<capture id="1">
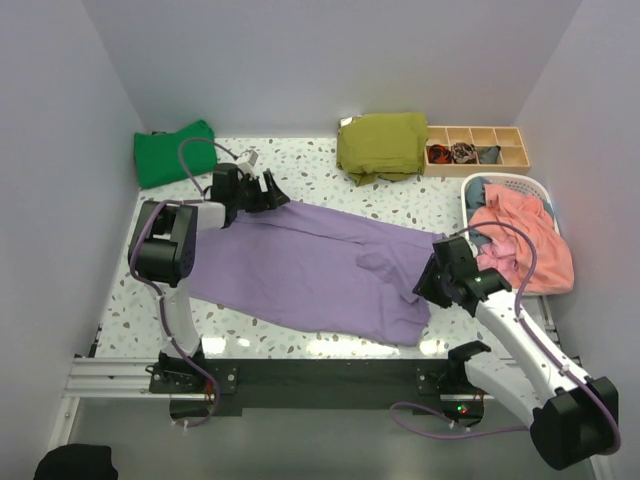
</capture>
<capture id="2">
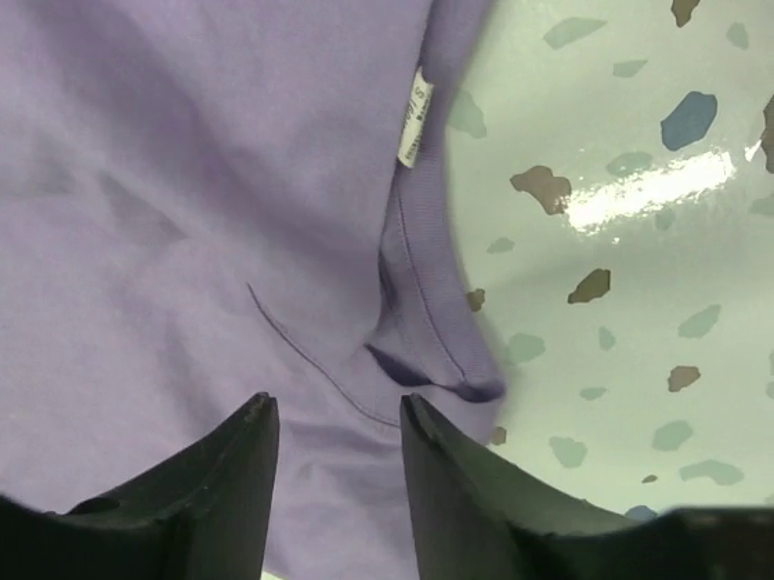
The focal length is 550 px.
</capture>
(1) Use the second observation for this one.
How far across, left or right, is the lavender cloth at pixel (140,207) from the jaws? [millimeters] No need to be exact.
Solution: left 72 millimetres
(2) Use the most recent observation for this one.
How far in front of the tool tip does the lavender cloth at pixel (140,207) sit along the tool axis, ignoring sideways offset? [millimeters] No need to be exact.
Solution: about 81 millimetres
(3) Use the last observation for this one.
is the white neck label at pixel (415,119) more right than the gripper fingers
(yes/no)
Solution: yes
